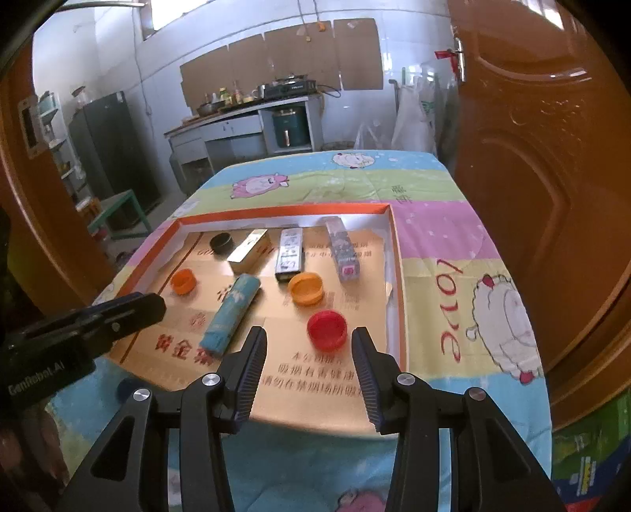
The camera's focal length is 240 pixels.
Question: the red cap, width
Give it in cm.
Answer: 3.0 centimetres, roughly.

